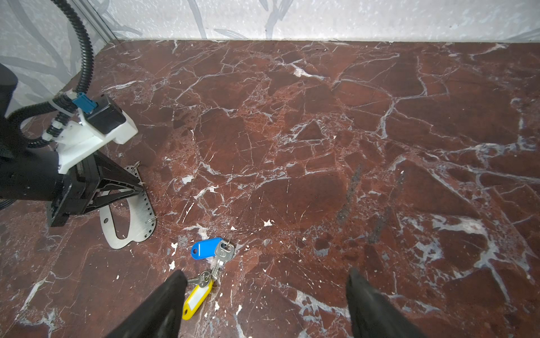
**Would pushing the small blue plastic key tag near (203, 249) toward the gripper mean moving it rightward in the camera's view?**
yes

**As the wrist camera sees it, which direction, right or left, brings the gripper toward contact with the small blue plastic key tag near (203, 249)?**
left

